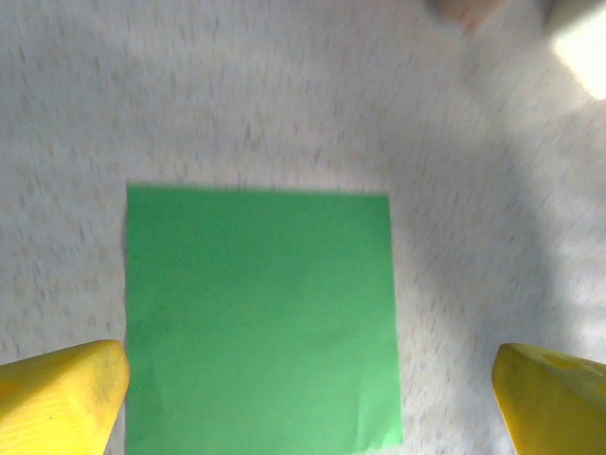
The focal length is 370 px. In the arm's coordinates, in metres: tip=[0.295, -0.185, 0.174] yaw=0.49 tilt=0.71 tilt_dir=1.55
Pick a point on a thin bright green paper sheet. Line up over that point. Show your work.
Thin bright green paper sheet: at (261, 346)
Spot straight below the gripper: (213, 308)
Offset right in the picture ~ 0.033 m
Offset up in the picture ~ -0.027 m
Picture right, in the arm's axes = (cos(yaw), sin(yaw)) = (cos(0.49), sin(0.49)) = (0.882, 0.471)
Picture up, in the arm's axes = (-sin(yaw), cos(yaw)) = (-0.471, 0.882)
Move = offset right * picture right + offset up * picture up = 0.033 * (0.882, 0.471) + (-0.027) * (-0.471, 0.882) = (0.042, -0.008) m
Goal = tip + move = (0.295, -0.185) + (0.042, -0.008) = (0.337, -0.193) m
Length of the move = sqrt(0.042**2 + (-0.008)**2) = 0.043 m
Lined up already (within 0.02 m)? 0.043 >= 0.02, so no
